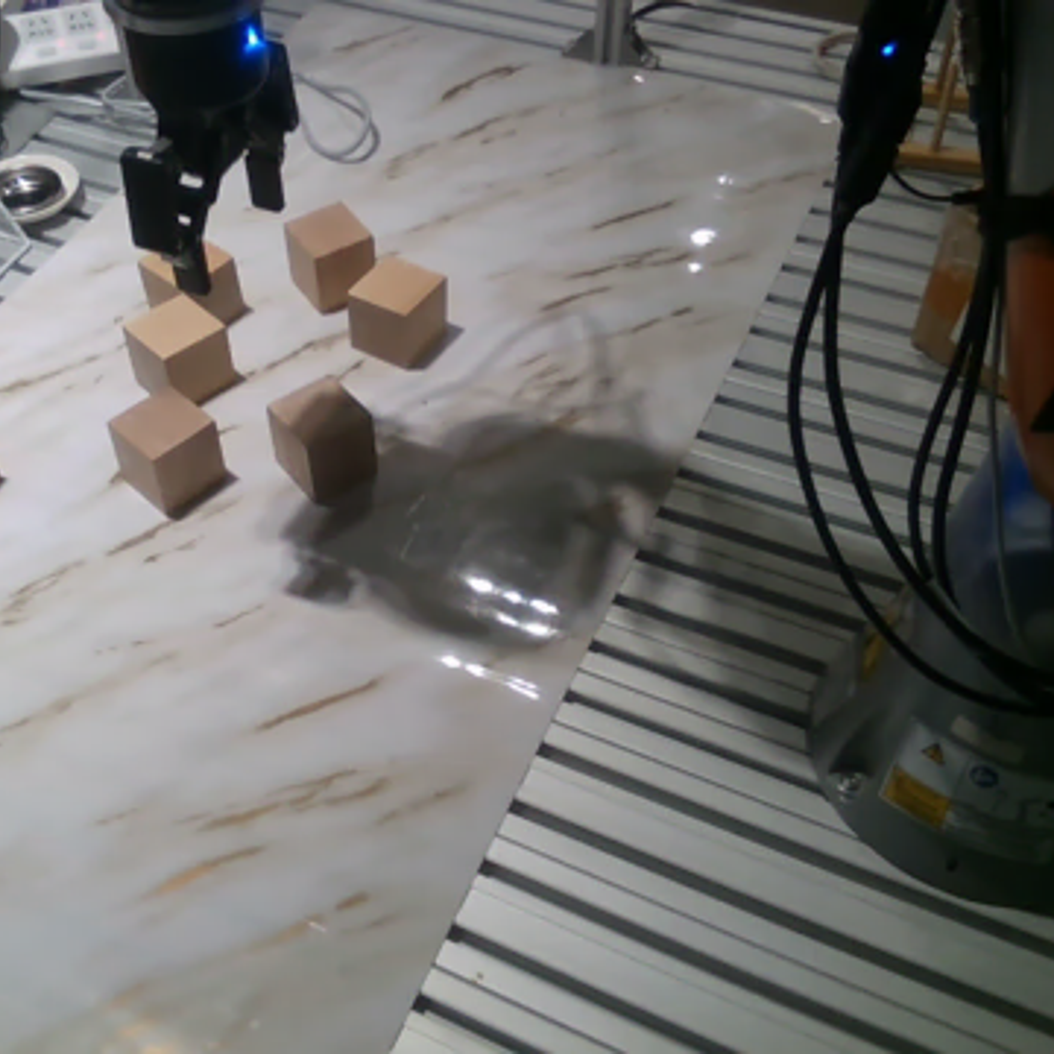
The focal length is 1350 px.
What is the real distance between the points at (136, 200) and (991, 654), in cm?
51.1
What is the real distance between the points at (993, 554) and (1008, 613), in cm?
3.1
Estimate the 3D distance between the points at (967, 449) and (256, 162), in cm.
45.3
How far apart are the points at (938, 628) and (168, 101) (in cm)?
49.5
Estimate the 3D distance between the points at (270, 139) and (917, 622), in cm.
46.3
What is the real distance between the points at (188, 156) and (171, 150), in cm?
1.2
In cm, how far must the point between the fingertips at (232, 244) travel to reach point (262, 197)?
4.3
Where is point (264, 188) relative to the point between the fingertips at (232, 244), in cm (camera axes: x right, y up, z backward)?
1.9, 3.8, -1.4
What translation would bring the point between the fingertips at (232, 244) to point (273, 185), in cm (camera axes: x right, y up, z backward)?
2.5, 3.9, -0.9
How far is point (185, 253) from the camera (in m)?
0.784
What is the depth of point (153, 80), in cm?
72.6
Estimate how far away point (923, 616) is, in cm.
70.7
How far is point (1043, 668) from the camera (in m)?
0.662
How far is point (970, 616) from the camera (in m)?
0.681
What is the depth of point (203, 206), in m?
0.773
